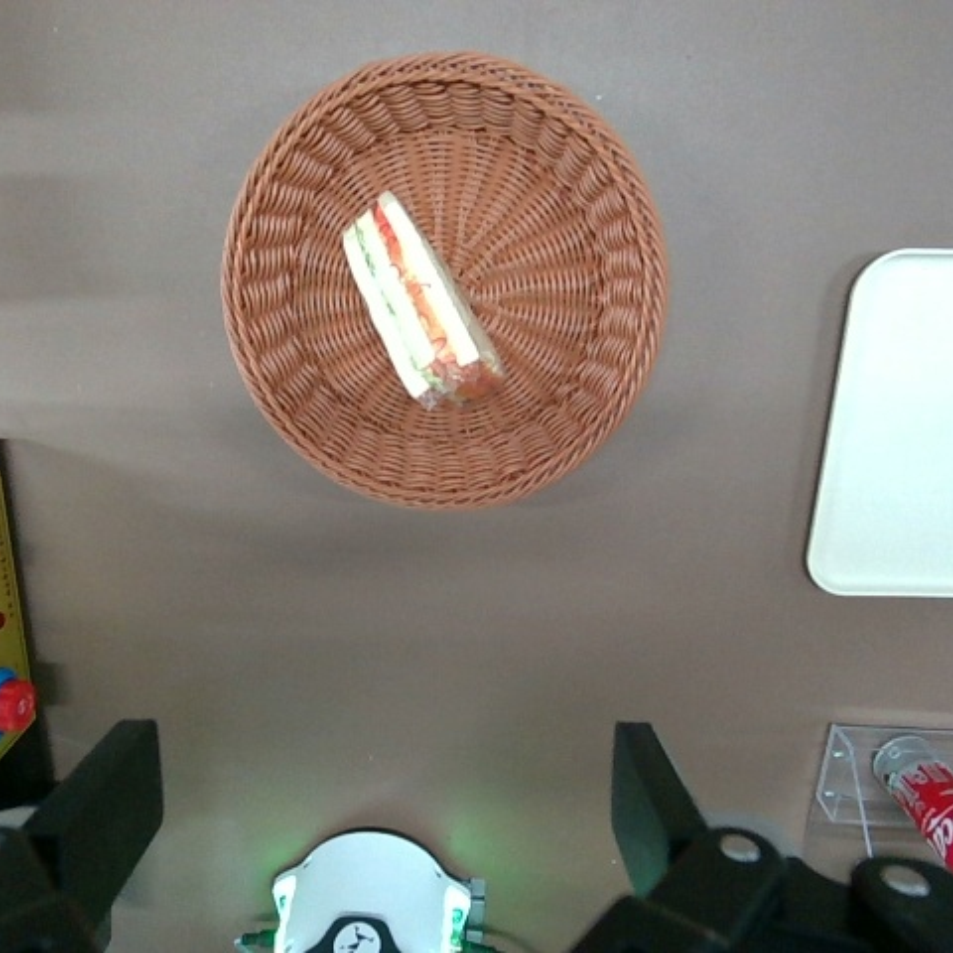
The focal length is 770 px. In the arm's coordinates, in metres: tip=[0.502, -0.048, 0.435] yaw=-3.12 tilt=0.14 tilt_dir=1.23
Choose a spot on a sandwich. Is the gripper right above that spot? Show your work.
Sandwich: pixel (437, 346)
Spot straight below the gripper: (459, 385)
Gap right in the picture ≈ -0.008 m
Gap up in the picture ≈ 0.043 m
Picture right, in the arm's axes = (cos(yaw), sin(yaw)) = (cos(-3.12), sin(-3.12)) = (-1.000, -0.022)
Picture up, in the arm's axes = (-sin(yaw), cos(yaw)) = (0.022, -1.000)
Move = gap right * picture right + gap up * picture up = -0.008 * (-1.000, -0.022) + 0.043 * (0.022, -1.000) = (0.009, -0.043) m
Target = tip + move = (0.502, -0.048) + (0.009, -0.043) = (0.511, -0.091) m
Distance to move = sqrt(0.009^2 + (-0.043)^2) = 0.044 m
Lined up (within 0.02 m)? 0.044 >= 0.02, so no
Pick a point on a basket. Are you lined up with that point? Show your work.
Basket: pixel (527, 193)
Spot straight below the gripper: (459, 385)
Gap right in the picture ≈ 0.047 m
Gap up in the picture ≈ 0.134 m
Picture right, in the arm's axes = (cos(yaw), sin(yaw)) = (cos(-3.12), sin(-3.12)) = (-1.000, -0.022)
Picture up, in the arm's axes = (-sin(yaw), cos(yaw)) = (0.022, -1.000)
Move = gap right * picture right + gap up * picture up = 0.047 * (-1.000, -0.022) + 0.134 * (0.022, -1.000) = (-0.044, -0.135) m
Target = tip + move = (0.502, -0.048) + (-0.044, -0.135) = (0.458, -0.183) m
Distance to move = sqrt((-0.044)^2 + (-0.135)^2) = 0.142 m
Lined up (within 0.02 m)? 0.142 >= 0.02, so no
